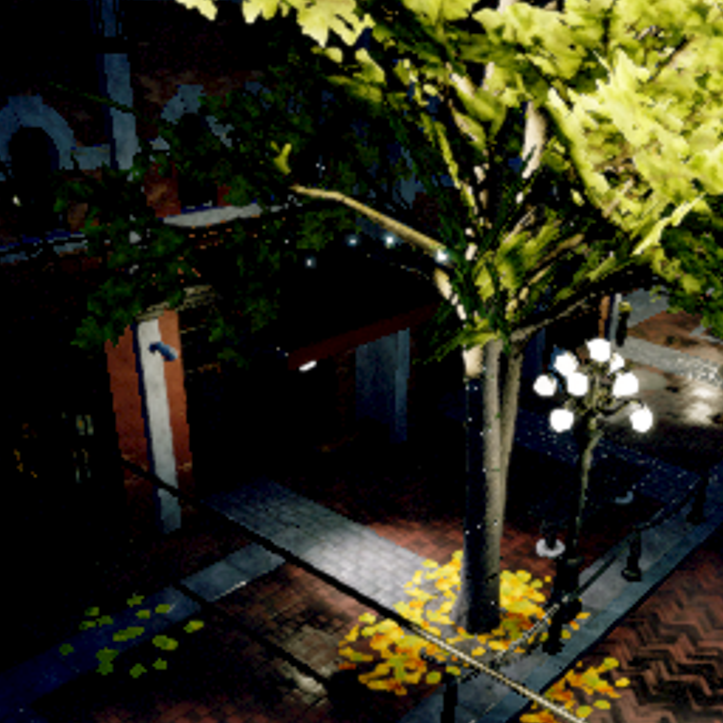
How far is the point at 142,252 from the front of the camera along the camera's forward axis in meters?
6.84

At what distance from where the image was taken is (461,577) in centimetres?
1066

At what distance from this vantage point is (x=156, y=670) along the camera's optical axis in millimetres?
10204

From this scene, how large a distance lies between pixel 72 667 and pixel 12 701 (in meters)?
0.71

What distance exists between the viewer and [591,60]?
6.07 metres

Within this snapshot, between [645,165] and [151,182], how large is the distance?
716cm

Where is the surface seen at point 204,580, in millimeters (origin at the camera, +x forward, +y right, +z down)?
(11768, -2000, 2913)

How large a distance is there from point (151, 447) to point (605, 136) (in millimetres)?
7807

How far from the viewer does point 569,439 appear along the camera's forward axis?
15575 millimetres

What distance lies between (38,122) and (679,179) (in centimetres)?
722

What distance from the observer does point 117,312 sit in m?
6.71

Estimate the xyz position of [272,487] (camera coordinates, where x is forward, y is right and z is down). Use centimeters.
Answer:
(1401, -132, 202)

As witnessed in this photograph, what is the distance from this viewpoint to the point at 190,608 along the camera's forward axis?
11221mm

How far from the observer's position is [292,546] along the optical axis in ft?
41.0

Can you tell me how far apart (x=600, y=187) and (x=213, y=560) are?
7.88m

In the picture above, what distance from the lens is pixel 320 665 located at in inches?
403

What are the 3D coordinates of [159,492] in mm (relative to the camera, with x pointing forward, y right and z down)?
(12567, -2696, 1875)
